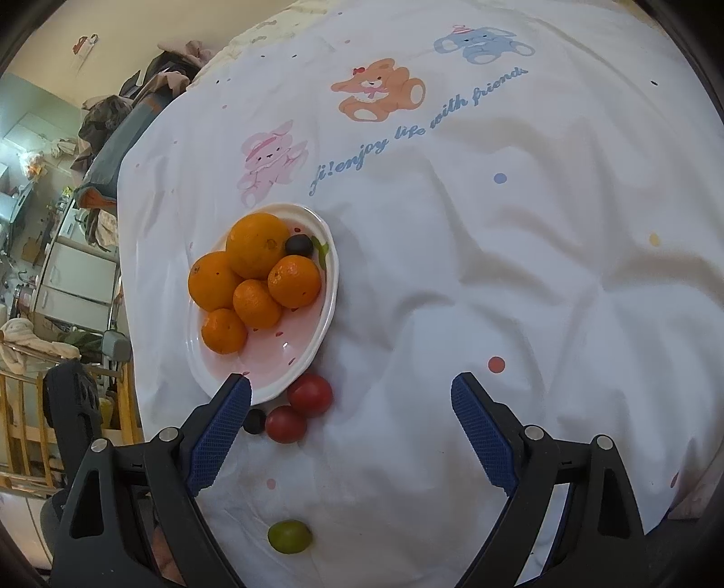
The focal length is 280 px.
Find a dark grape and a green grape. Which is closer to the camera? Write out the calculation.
Dark grape: pixel (298, 244), depth ~ 23.3 cm
Green grape: pixel (289, 535), depth ~ 14.8 cm
Comparison: 14.8 < 23.3
Closer: green grape
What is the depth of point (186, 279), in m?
0.316
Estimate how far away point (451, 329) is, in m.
0.168
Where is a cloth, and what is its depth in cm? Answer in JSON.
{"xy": [497, 271], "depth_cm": 16.0}
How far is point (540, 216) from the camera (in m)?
0.152
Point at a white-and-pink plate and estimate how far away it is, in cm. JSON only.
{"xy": [327, 311], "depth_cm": 19.5}
